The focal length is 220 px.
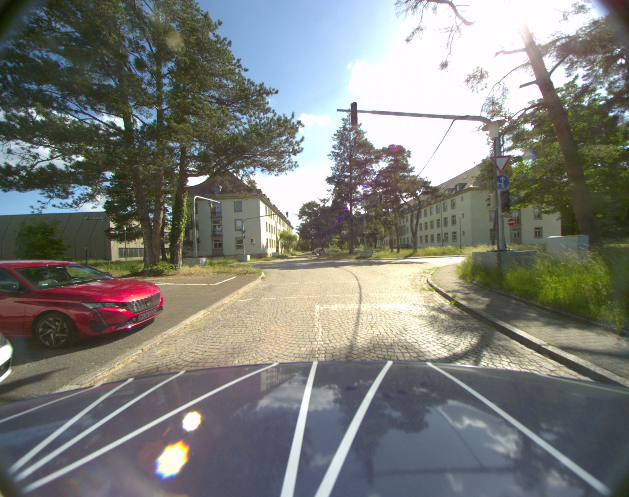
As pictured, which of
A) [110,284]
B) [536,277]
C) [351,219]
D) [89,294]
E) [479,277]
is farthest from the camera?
[351,219]

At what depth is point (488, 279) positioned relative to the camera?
7.60m

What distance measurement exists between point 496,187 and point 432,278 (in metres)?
4.46

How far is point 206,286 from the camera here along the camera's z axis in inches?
413

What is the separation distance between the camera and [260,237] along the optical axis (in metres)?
41.9

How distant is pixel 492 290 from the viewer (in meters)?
6.82

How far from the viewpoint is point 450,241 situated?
49.1m

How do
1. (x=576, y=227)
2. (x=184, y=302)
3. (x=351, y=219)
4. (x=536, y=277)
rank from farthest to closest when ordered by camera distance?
1. (x=351, y=219)
2. (x=576, y=227)
3. (x=184, y=302)
4. (x=536, y=277)

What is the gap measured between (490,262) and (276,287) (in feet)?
28.5

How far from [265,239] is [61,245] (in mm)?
28394

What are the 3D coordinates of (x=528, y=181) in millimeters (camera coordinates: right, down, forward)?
(17938, -5853, 18661)

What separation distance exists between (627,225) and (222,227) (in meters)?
107

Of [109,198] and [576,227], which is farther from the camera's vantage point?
[576,227]

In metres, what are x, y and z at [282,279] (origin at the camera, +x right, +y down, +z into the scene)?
(-1.91, 1.62, 12.64)

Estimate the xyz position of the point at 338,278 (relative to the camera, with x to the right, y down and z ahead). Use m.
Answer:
(1.19, 1.44, 11.71)

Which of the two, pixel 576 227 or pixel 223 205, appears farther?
pixel 223 205

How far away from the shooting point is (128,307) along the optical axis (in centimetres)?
417

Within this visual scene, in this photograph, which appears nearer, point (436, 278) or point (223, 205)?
point (436, 278)

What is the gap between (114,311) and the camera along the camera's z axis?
4001 mm

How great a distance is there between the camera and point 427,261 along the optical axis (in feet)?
70.7

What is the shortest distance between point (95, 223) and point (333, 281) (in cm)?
5327

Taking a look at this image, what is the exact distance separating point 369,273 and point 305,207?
1618 inches

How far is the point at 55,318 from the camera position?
357cm
